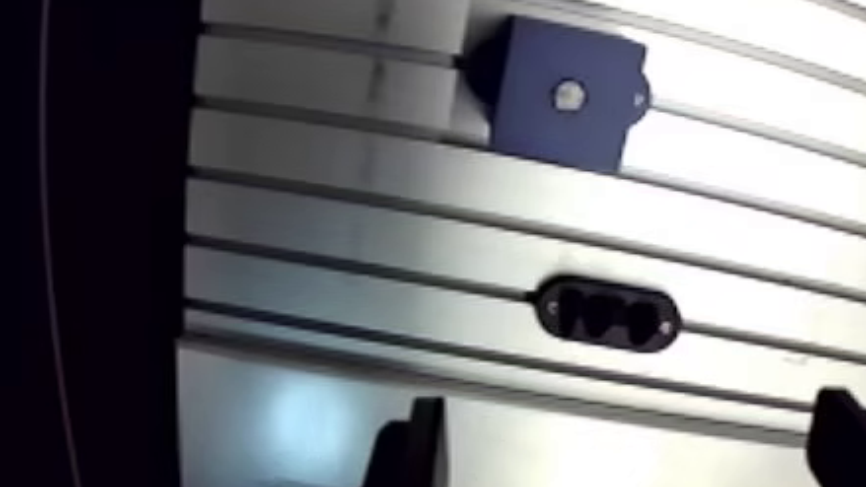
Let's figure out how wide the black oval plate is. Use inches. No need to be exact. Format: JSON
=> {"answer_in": 2}
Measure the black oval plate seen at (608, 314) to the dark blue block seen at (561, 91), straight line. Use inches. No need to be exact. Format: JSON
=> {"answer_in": 7}
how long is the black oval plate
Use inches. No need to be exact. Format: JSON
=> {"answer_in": 4}
